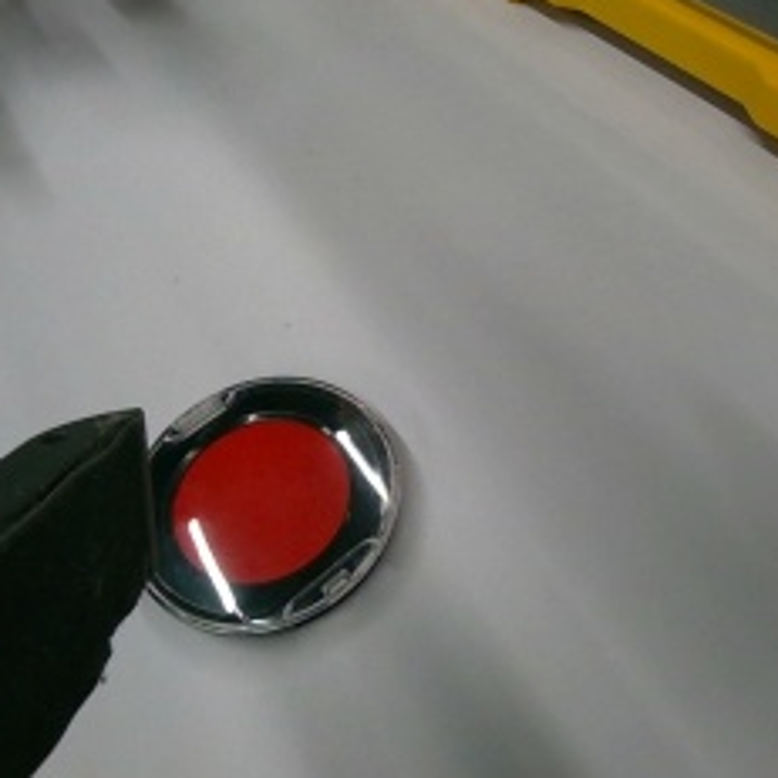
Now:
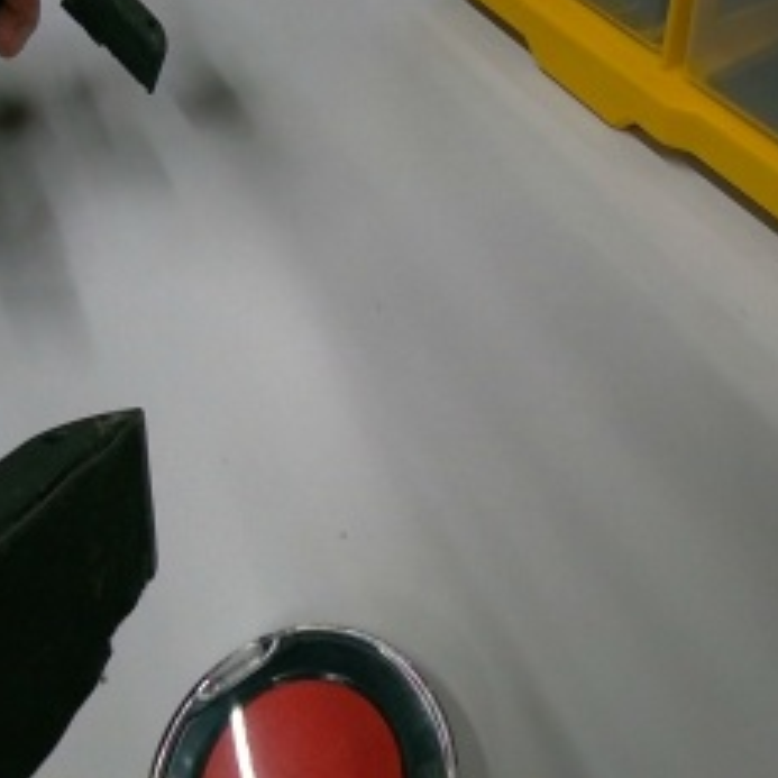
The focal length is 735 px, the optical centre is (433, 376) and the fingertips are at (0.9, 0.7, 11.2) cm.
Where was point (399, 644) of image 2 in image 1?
[346, 398]
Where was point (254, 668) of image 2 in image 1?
[214, 417]
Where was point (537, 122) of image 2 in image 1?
[445, 2]
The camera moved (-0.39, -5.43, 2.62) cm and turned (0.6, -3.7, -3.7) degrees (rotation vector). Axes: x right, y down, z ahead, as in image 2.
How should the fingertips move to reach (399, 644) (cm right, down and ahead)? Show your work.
Same point in image 1: (346, 398)
Lens distortion: small
Without the rotation = (346, 398) rotated by (-0.6, 3.7, 3.7) degrees = (392, 401)
Disparity in y = 401 - 644 = -243 px
Pixels from centre = 401 - 376 = 25 px
Depth = (focal length * move down - pixels from centre * move ahead) / disparity = (735 * (-5.43) - 25 * 2.62) / (-243) = (-3991.05 - 65.5) / (-243) = -4056.55 / (-243) = 16.7 cm
Right of the camera = (x - centre x) * depth / focal length = (399 - 433) * 16.7 / 735 = -0.8 cm
Down from the camera = (y - centre y) * depth / focal length = (644 - 376) * 16.7 / 735 = 6.1 cm
From the fingertips = (right, down, depth) - fingertips = (-0.8, 6.1, 16.7) - (0.9, 0.7, 11.2) = (-1.7, 5.4, 5.5) cm
Is that point where the fingertips would close? no
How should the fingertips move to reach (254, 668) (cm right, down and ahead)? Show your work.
Same point in image 1: (214, 417)
Lens distortion: small
Without the rotation = (214, 417) rotated by (-0.6, 3.7, 3.7) degrees = (262, 411)
Disparity in y = 411 - 668 = -257 px
Pixels from centre = 411 - 376 = 35 px
Depth = (focal length * move down - pixels from centre * move ahead) / disparity = (735 * (-5.43) - 35 * 2.62) / (-257) = (-3991.05 - 91.7) / (-257) = -4082.75 / (-257) = 15.9 cm
Right of the camera = (x - centre x) * depth / focal length = (254 - 433) * 15.9 / 735 = -3.9 cm
Down from the camera = (y - centre y) * depth / focal length = (668 - 376) * 15.9 / 735 = 6.3 cm
From the fingertips = (right, down, depth) - fingertips = (-3.9, 6.3, 15.9) - (0.9, 0.7, 11.2) = (-4.8, 5.6, 4.7) cm
Is that point where the fingertips would close? no
